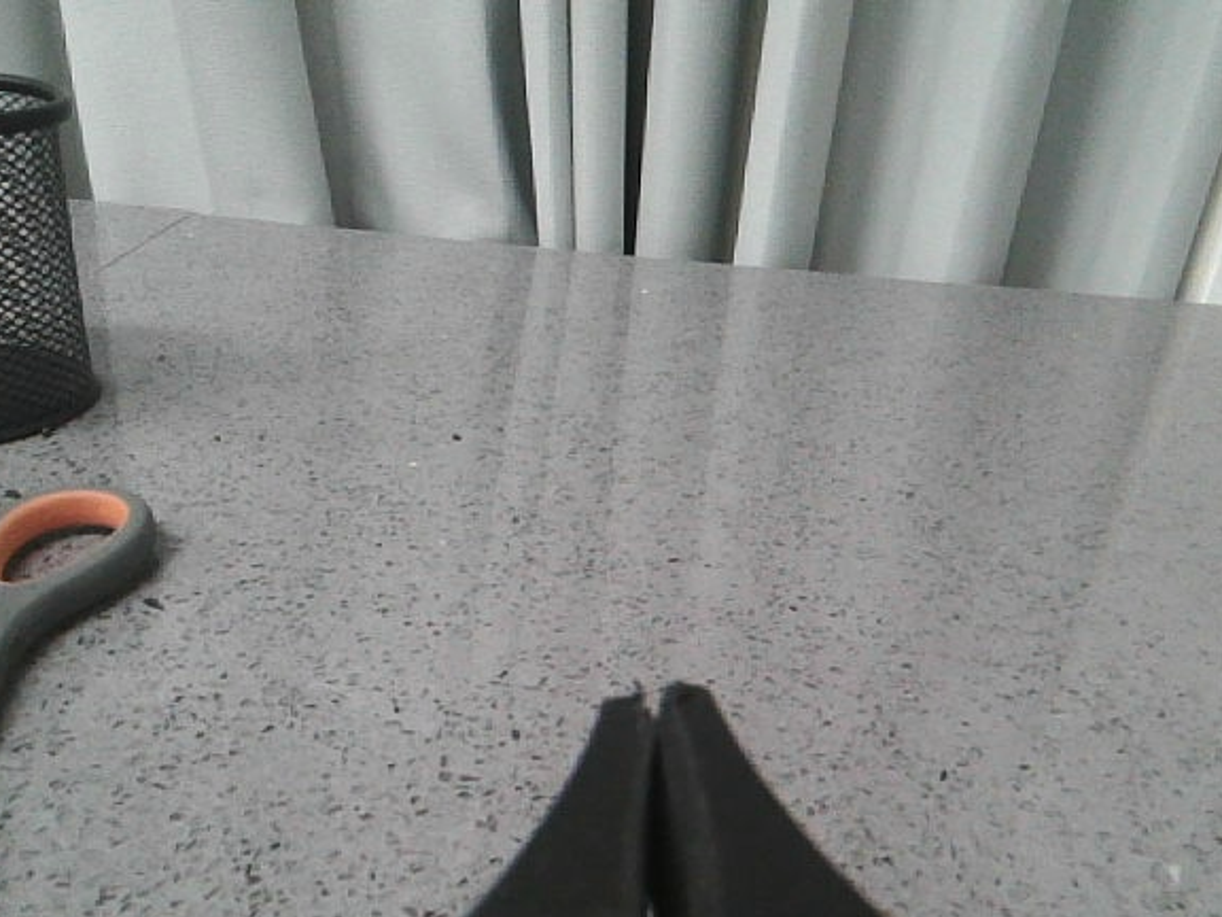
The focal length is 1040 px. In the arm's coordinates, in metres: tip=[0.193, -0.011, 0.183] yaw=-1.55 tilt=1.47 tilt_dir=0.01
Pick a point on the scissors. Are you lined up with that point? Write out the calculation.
Scissors: pixel (13, 610)
Where the gripper would land if lowered vertically: below the image
Gap right in the image ≈ -0.142 m
Gap up in the image ≈ 0.109 m
Image right, in the arm's axes = (cos(yaw), sin(yaw)) = (cos(-1.55), sin(-1.55)) = (0.021, -1.000)
Image up, in the arm's axes = (-sin(yaw), cos(yaw)) = (1.000, 0.021)
Move = gap right × image right + gap up × image up = -0.142 × (0.021, -1.000) + 0.109 × (1.000, 0.021) = (0.106, 0.144) m
New position = tip + move = (0.193, -0.011) + (0.106, 0.144) = (0.299, 0.133) m
Distance to move = √(0.106² + 0.144²) = 0.179 m
Lined up (within 0.02 m)? 0.179 ≥ 0.02, so no
